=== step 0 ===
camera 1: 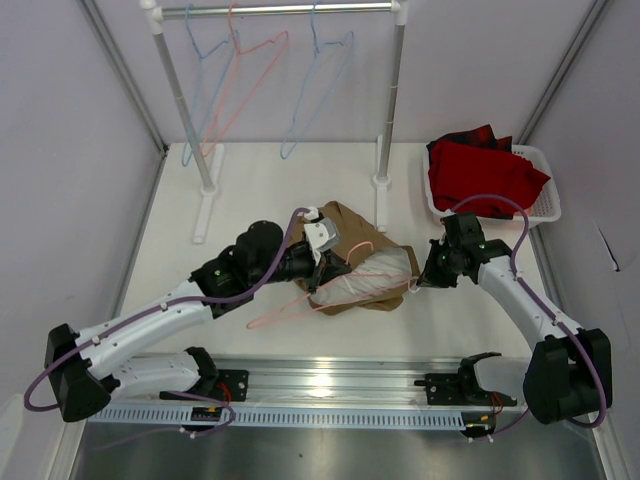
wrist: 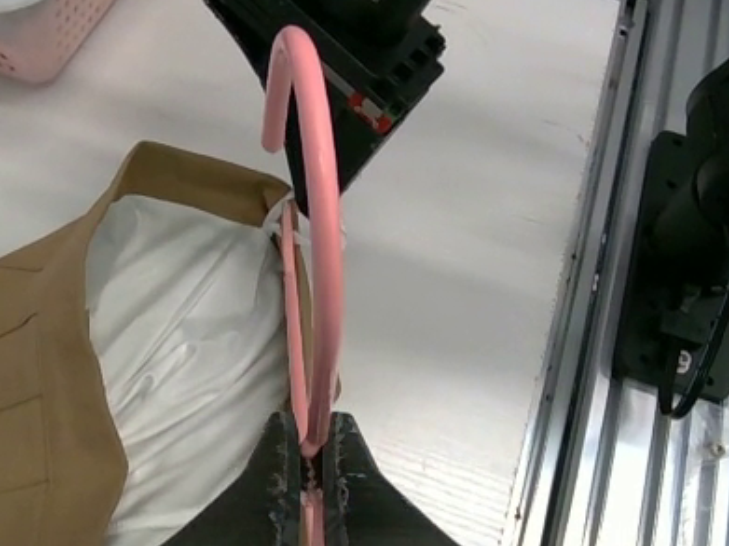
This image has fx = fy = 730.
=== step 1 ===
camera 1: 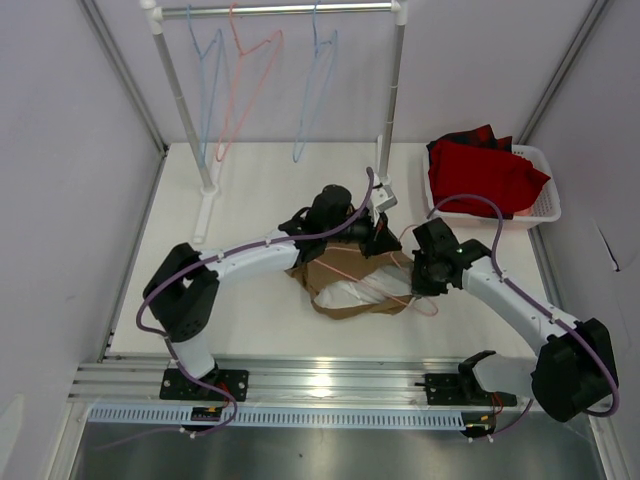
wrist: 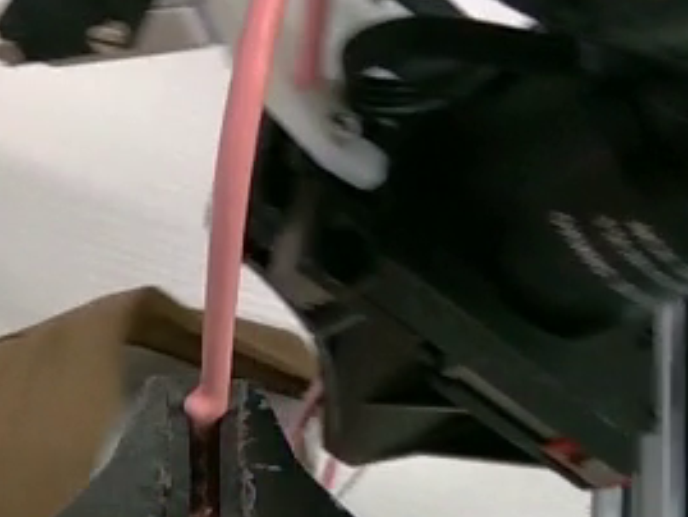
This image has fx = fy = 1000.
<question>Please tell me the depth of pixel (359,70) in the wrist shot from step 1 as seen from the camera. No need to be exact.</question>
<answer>Depth: 162 mm.</answer>
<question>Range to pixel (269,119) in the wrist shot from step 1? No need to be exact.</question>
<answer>It's about 169 mm away.</answer>
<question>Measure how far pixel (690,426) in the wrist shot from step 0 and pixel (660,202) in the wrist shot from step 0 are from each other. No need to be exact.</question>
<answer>They're about 159 mm apart.</answer>
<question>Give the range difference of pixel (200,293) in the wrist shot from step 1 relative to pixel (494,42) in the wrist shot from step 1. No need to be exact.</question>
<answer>208 mm.</answer>
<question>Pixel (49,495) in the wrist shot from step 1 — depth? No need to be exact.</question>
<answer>305 mm.</answer>
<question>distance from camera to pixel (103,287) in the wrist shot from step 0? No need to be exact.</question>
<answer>It's roughly 432 mm from the lens.</answer>
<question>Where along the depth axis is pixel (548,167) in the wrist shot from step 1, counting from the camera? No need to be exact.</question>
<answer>164 mm.</answer>
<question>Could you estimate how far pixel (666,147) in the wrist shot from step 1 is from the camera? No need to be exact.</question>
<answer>Close to 154 mm.</answer>
